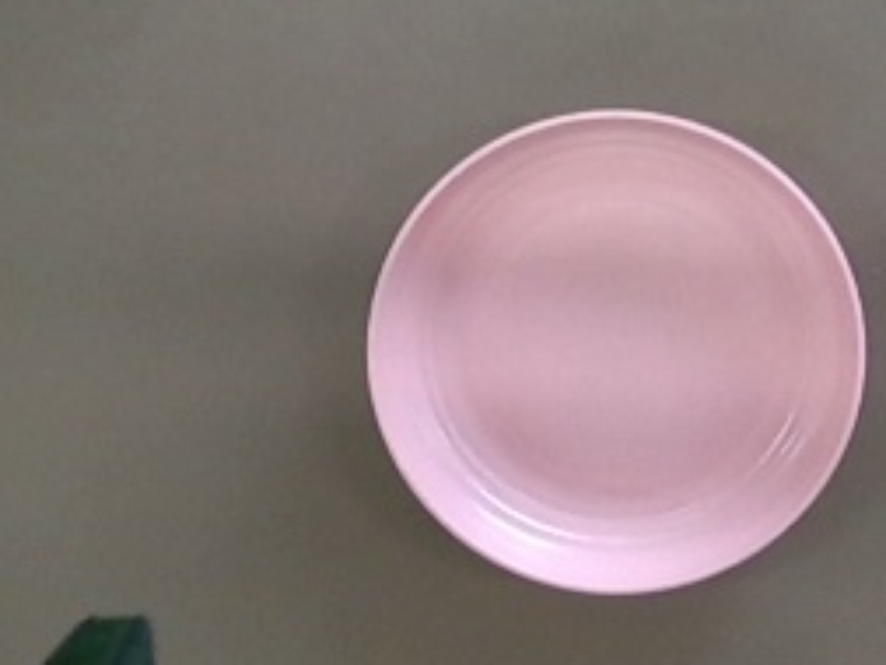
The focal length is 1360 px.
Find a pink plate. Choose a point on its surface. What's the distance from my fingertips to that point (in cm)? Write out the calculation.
Where the fingertips would meet: at (560, 646), depth ≈ 16.4 cm
Pink plate: at (614, 313), depth ≈ 55.9 cm
Forward = object depth − fingertip depth = 55.9 − 16.4 = 39.5 cm
Right of the fingertips ≈ -0.2 cm
Down from the fingertips ≈ 1.1 cm
Distance = √(forward² + right² + down²) = √(39.5² + (-0.2)² + 1.1²) = 39.5 cm
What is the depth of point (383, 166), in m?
0.552
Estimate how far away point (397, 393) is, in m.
0.547
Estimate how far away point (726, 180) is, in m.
0.547
